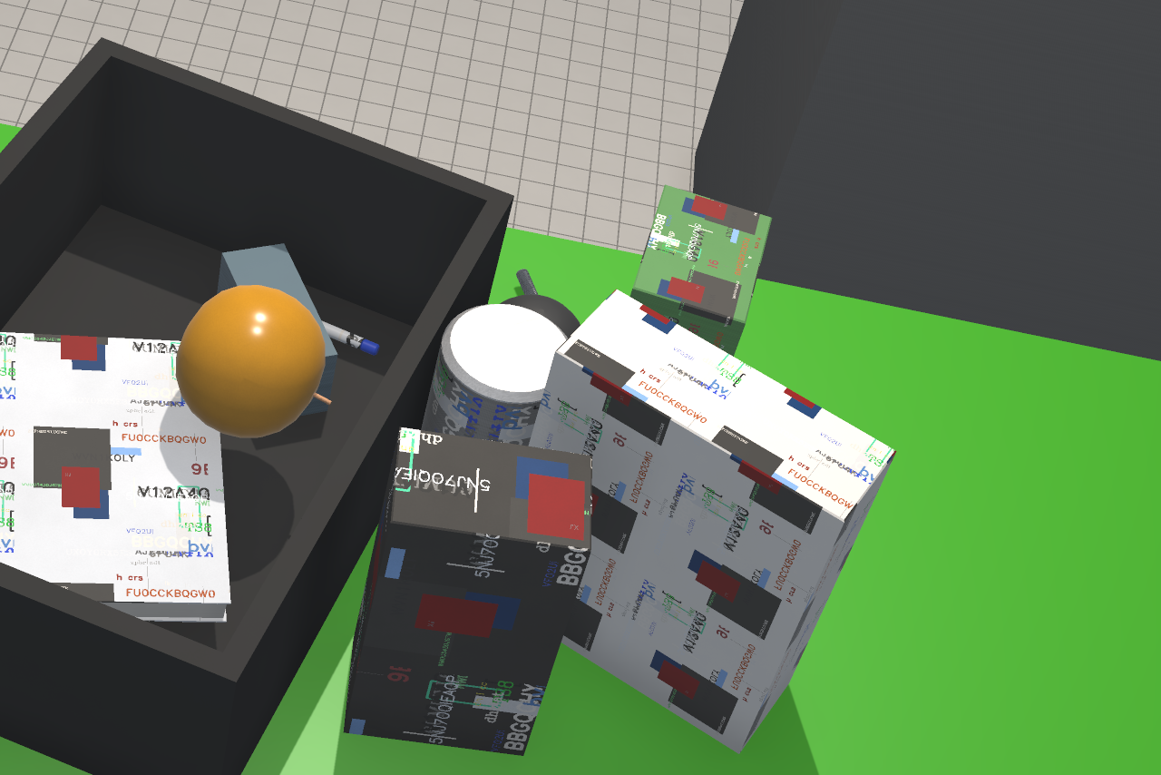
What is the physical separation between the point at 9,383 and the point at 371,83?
1.604 meters

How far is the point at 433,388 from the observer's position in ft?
3.970

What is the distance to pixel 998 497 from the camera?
1350 mm

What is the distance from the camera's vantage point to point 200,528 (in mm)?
1151

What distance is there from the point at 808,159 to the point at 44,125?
3.301 feet

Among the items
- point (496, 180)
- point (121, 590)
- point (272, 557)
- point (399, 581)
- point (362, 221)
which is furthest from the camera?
point (496, 180)

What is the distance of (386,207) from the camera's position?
50.61 inches

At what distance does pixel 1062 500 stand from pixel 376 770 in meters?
0.481

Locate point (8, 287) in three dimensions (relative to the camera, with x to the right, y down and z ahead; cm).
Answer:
(-32.6, -5.7, 125.7)

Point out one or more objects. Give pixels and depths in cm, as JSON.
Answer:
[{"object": "box", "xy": [468, 591], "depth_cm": 104.9}]

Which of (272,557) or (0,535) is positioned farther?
(272,557)

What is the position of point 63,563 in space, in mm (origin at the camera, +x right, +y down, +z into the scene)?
(-262, 89, 1116)

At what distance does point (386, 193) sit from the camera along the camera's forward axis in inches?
50.34

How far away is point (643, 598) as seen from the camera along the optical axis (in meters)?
1.146

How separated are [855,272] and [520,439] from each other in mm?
1044

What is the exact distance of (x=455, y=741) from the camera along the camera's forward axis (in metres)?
1.139

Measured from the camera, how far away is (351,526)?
3.766ft

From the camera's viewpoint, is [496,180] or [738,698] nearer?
[738,698]
